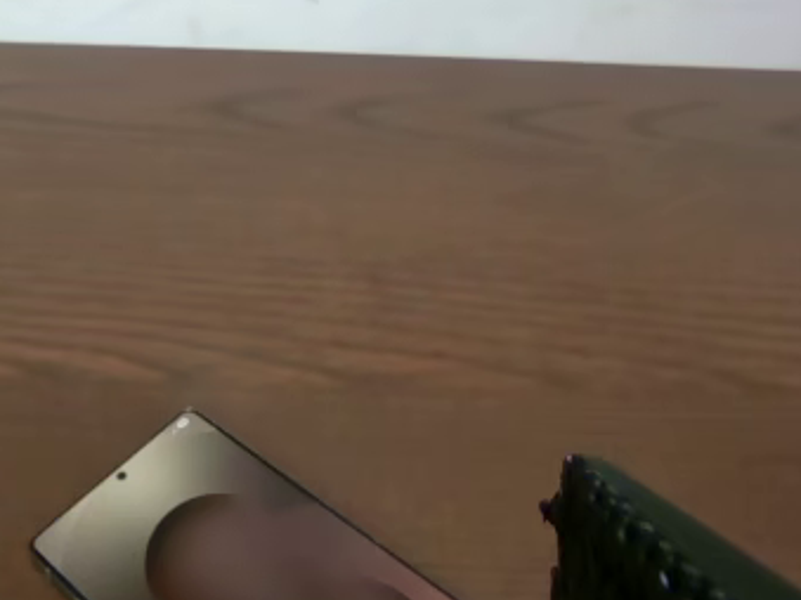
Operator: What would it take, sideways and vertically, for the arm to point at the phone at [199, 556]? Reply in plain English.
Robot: The lateral and vertical move bringing the gripper in line with the phone is 1.1 inches left and 5.2 inches down.
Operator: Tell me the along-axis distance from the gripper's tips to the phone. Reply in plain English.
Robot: Along where the gripper points, the separation between its tips and the phone is 4.1 inches.
